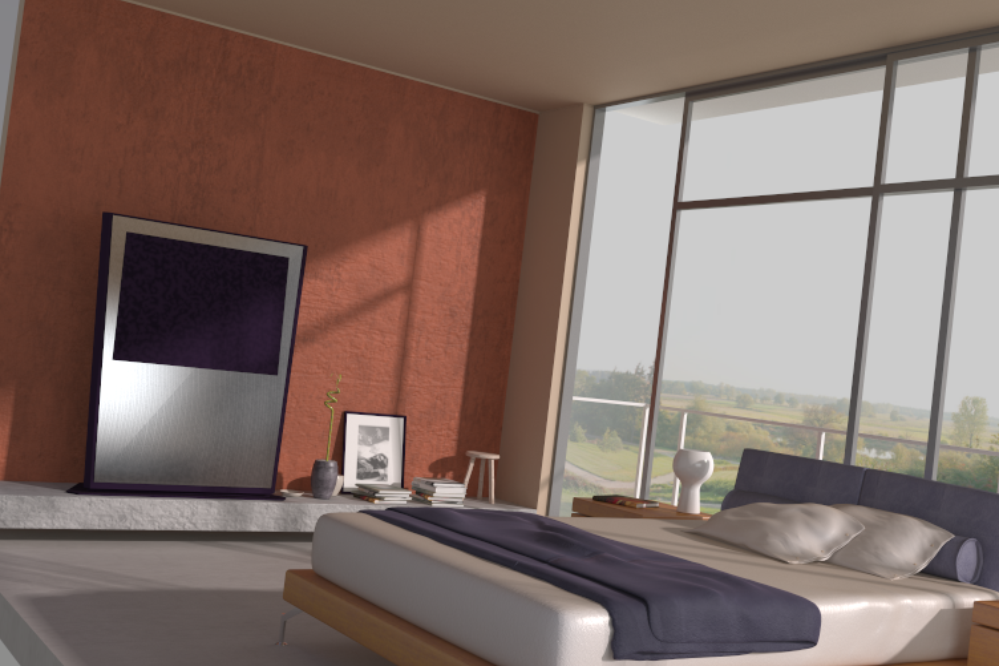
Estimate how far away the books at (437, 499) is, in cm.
800.6
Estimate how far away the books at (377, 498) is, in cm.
777.3
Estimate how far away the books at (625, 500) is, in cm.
651.2
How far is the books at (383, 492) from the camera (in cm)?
777.9
